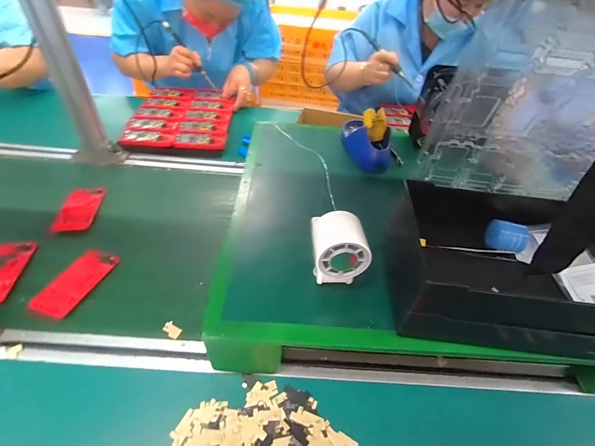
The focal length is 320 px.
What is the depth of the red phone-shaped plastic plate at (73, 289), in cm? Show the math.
Opposite edges: (41, 314), (110, 253)
Real size ~ 14.5 cm
Size in pixels = sqrt((110 - 41)**2 + (314 - 253)**2) = 92 px
Depth = focal length * real size / size in pixels = 320 * 14.5 / 92 = 50.4 cm
